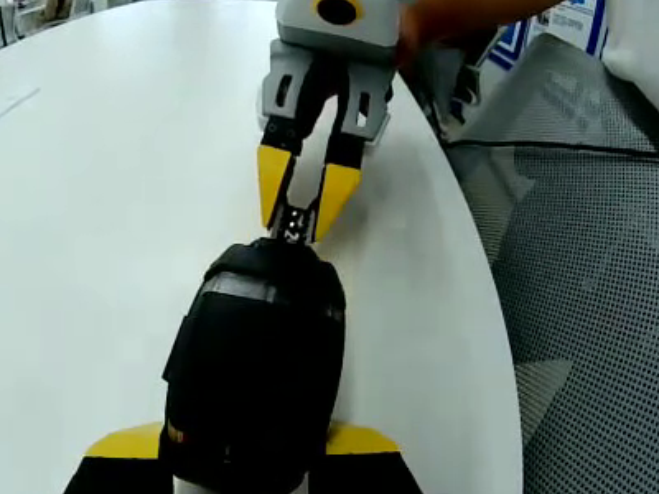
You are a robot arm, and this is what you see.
Question: Of the spot at [195, 158] and the spot at [38, 471], is the latter farther from the camera?
Answer: no

Question: Of the spot at [537, 333] and the spot at [417, 432], is the latter farther from the camera?
Answer: no

Question: Of the spot at [94, 56] and the spot at [294, 145], is the latter farther from the camera?
Answer: no

Question: Tell me how far it is between the spot at [294, 145] and the spot at [38, 471].
Answer: They're about 0.232 m apart.

Question: Check: the spot at [210, 89] nearer than 0.5 m to camera?
Answer: yes

Question: What distance is there between the spot at [210, 89] and the spot at [195, 158]?
Answer: About 0.180 m, straight-line.

Question: Please give distance of the spot at [417, 432] from the spot at [94, 56].
Answer: It's about 0.749 m.

